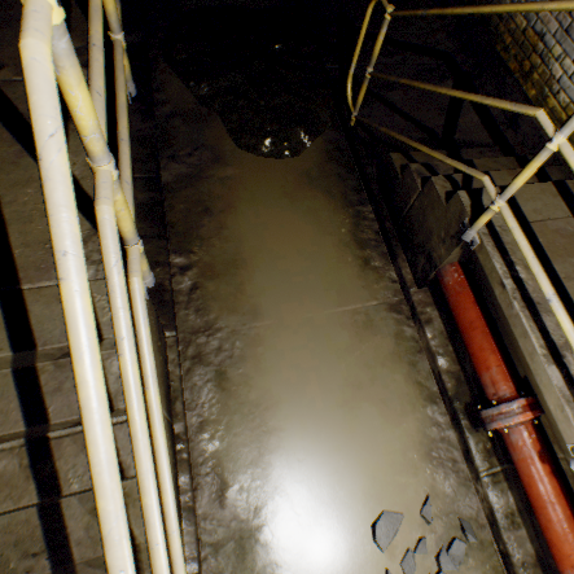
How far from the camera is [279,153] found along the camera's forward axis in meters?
3.57

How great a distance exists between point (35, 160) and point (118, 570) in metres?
1.88

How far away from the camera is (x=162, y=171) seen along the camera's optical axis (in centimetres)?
336

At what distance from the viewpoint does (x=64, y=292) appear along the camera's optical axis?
0.83 metres

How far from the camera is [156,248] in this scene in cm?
294

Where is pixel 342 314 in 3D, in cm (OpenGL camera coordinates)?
(42, -19, -303)

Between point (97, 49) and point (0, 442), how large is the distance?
158 centimetres

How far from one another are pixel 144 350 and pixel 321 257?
1.81 m

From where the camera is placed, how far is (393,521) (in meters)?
2.49

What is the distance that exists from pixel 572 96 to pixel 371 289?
86.5 inches

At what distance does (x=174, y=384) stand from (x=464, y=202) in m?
2.02

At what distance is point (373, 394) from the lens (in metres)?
2.82

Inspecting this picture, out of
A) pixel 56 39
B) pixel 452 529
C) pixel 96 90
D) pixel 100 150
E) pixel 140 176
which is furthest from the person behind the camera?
pixel 140 176

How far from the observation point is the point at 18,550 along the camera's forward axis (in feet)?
6.31

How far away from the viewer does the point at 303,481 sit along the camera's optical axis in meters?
2.57

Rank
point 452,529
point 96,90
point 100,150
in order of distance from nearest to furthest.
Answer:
point 100,150, point 96,90, point 452,529

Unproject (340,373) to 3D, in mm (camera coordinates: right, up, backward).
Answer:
(373, -575, -2851)

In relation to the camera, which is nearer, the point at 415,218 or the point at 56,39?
the point at 56,39

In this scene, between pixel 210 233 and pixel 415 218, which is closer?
pixel 415 218

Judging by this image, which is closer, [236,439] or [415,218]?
[236,439]

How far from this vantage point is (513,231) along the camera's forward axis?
1.95 m

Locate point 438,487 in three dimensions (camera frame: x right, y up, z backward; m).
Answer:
(0.96, -1.24, -2.62)

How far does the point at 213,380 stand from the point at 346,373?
2.86 ft
